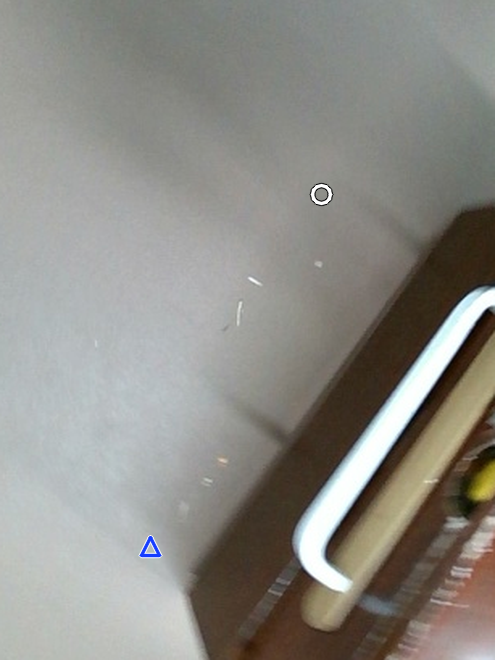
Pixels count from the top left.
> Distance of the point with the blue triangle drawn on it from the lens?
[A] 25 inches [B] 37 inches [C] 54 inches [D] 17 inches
D
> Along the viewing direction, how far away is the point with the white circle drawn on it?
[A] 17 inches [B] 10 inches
A
